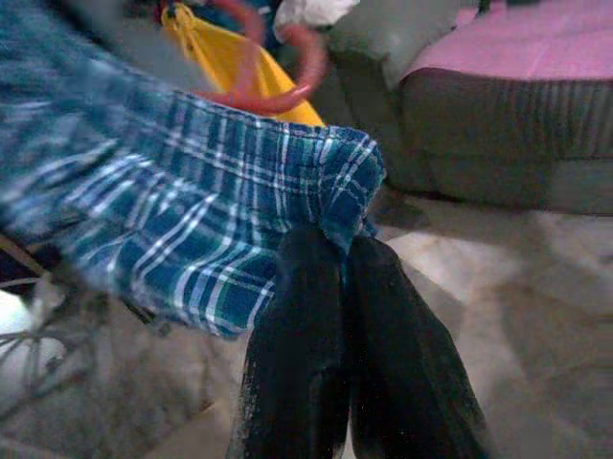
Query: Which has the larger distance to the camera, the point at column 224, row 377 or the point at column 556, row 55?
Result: In this photo, of the point at column 224, row 377 and the point at column 556, row 55, the more distant one is the point at column 224, row 377.
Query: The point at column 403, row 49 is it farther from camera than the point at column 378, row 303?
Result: yes
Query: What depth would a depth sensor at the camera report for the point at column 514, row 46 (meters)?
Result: The distance between the camera and the point at column 514, row 46 comes out to 0.816 m.
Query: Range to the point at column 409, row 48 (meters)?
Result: Looking through the camera, the point at column 409, row 48 is about 0.891 m away.
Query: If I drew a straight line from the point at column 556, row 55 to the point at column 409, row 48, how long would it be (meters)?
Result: The direct distance between the point at column 556, row 55 and the point at column 409, row 48 works out to 0.299 m.
